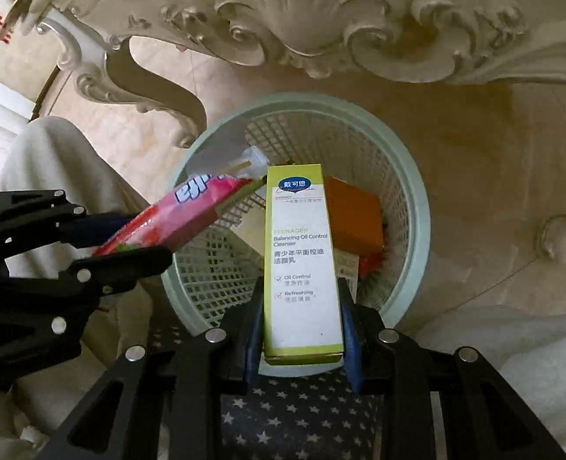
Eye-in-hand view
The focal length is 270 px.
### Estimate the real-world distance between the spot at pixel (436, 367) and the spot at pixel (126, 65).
~45.6 cm

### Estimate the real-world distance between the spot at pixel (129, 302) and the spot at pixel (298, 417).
~16.3 cm

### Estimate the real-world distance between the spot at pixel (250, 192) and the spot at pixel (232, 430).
~15.6 cm

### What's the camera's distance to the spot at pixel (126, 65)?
It's 29.0 cm away.

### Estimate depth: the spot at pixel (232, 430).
Approximately 14.2 cm.

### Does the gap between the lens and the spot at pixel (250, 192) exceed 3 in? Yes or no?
yes

